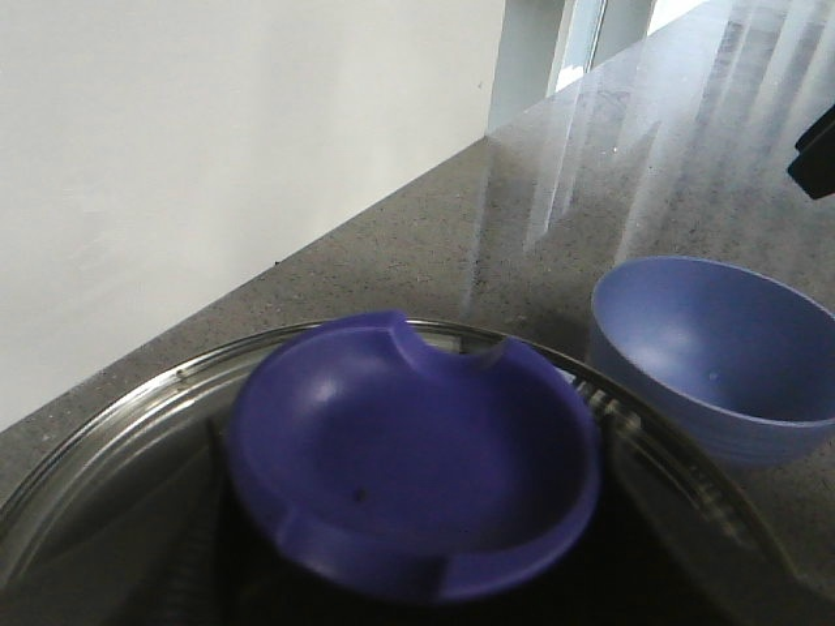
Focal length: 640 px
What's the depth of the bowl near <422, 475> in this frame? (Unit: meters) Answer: 0.113
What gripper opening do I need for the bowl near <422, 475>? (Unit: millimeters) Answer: 59
